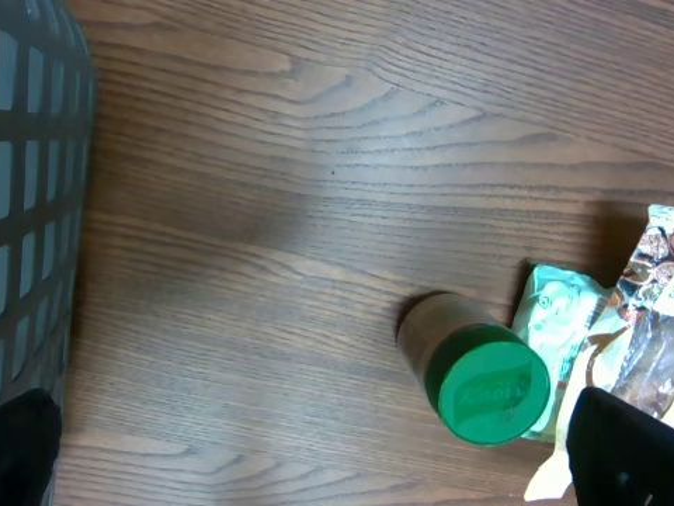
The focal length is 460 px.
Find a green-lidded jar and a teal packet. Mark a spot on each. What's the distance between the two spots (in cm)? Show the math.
Green-lidded jar: at (479, 371), depth ≈ 25.3 cm
Teal packet: at (560, 304), depth ≈ 31.1 cm
Gap across the image ≈ 8.5 cm
Depth gap = 31.1 - 25.3 = 5.8 cm
Total distance = √(gap across the image² + depth gap²) = √(8.5² + 5.8²) = 10.3 cm
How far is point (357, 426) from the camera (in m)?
0.352
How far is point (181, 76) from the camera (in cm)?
28.4
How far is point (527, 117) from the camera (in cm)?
30.5
